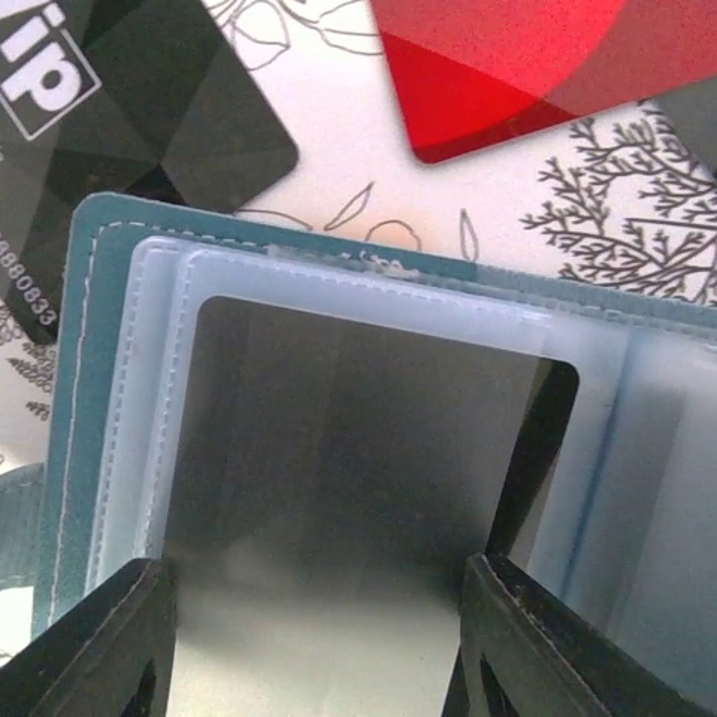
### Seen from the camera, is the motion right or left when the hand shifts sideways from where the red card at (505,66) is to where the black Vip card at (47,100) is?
left

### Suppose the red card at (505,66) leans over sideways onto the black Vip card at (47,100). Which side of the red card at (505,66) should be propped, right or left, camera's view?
left

